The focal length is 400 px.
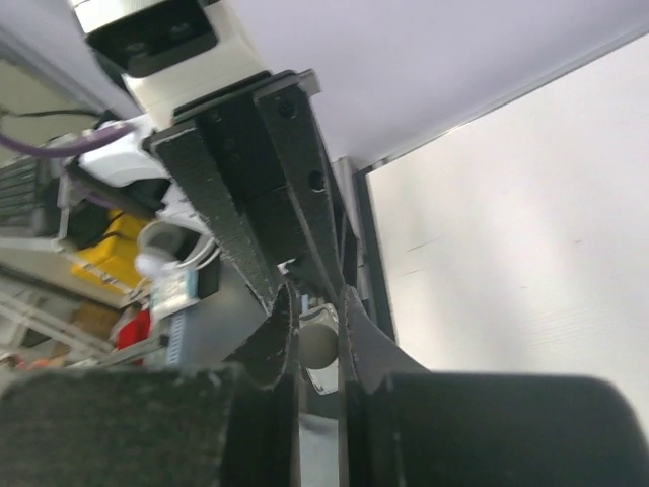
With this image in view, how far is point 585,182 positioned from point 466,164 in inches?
7.19

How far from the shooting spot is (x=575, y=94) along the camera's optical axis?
2.020 ft

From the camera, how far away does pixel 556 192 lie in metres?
0.559

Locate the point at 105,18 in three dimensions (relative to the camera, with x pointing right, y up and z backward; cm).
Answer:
(-7.2, 7.5, -12.8)

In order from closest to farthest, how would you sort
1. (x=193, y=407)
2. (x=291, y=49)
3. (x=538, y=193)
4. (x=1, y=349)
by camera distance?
(x=193, y=407)
(x=538, y=193)
(x=291, y=49)
(x=1, y=349)

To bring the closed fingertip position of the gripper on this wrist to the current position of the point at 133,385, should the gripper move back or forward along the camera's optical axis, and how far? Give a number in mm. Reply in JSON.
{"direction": "back", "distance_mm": 116}

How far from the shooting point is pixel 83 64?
638 millimetres

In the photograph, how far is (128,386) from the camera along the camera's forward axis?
3.4cm

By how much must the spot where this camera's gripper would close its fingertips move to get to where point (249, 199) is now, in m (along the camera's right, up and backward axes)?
(-0.036, 0.042, -0.048)

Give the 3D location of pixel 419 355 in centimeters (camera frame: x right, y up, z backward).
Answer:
(13.3, -15.2, -56.0)

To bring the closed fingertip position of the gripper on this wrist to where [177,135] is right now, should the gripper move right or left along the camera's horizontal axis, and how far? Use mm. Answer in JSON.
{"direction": "left", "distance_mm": 59}

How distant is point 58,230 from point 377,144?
60.8cm

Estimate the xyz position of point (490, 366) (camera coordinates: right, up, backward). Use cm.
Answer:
(21.0, -15.0, -50.1)

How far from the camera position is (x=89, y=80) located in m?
0.661

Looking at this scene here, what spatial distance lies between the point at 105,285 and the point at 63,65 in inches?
81.48

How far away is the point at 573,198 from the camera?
54.1cm

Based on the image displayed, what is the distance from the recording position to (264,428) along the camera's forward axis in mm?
47

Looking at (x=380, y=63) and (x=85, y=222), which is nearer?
(x=380, y=63)

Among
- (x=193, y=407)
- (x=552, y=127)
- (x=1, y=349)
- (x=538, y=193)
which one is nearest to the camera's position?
(x=193, y=407)

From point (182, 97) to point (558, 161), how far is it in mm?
578

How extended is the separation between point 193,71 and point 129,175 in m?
0.334

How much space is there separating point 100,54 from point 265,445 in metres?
0.151

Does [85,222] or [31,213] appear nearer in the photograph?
[31,213]

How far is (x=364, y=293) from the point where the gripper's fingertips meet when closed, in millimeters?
505

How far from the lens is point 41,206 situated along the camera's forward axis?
2.063 feet

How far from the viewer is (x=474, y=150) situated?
677mm

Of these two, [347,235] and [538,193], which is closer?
[347,235]
